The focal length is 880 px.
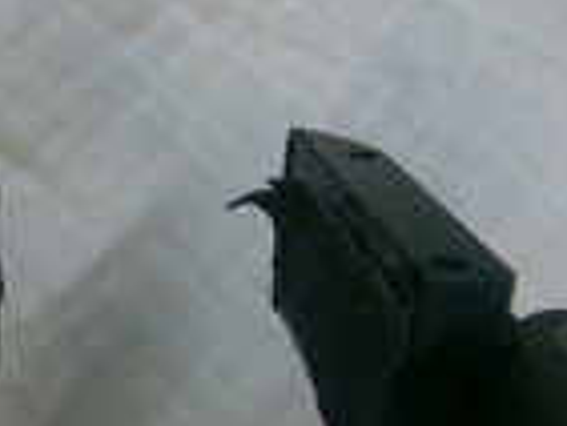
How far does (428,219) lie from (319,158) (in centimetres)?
1.8

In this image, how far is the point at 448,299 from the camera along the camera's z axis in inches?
3.21

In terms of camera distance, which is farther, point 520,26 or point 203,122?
point 520,26

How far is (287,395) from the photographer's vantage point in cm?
14.1

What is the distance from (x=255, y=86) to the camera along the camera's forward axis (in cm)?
16.0

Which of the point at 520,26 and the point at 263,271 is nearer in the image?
the point at 263,271

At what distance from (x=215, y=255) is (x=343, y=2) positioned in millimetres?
57

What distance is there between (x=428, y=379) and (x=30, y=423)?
71 mm

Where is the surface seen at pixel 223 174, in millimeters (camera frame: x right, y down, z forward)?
(-11, -7, 152)

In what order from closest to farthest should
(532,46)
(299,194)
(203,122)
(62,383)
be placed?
(299,194) → (62,383) → (203,122) → (532,46)

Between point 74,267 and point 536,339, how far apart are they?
0.263ft

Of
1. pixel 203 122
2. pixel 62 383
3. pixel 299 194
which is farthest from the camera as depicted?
pixel 203 122

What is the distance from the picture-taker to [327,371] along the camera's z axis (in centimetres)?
9.9

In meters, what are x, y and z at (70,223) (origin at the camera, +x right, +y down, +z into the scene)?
(-0.035, 0.002, 0.142)

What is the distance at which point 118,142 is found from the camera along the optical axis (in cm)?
15.0

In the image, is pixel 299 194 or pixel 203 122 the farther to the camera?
pixel 203 122

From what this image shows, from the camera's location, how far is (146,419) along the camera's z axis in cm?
13.4

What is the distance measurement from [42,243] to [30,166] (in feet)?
0.05

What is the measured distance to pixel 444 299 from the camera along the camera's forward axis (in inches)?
3.20

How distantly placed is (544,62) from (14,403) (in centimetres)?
11.4

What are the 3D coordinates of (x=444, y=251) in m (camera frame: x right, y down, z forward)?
(0.014, 0.004, 0.085)

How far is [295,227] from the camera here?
10.9 cm

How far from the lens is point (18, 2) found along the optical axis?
6.09 inches
